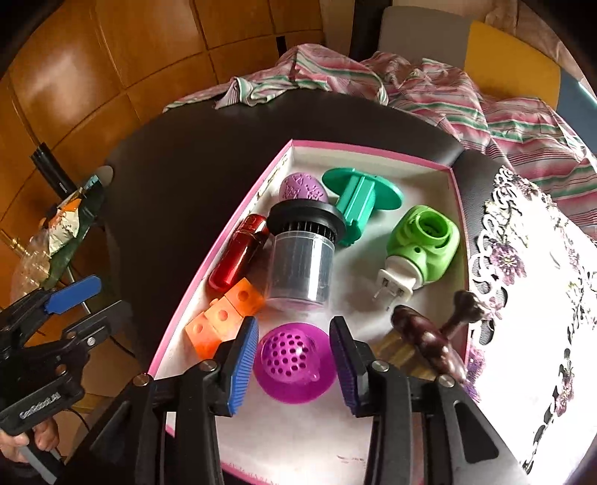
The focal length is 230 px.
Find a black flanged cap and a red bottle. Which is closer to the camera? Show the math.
Black flanged cap: pixel (291, 211), depth ≈ 14.9 cm
Red bottle: pixel (249, 236), depth ≈ 18.1 cm
Depths: 14.9 < 18.1
Closer: black flanged cap
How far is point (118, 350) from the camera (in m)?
0.169
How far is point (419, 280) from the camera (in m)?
0.137
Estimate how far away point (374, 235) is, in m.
0.191
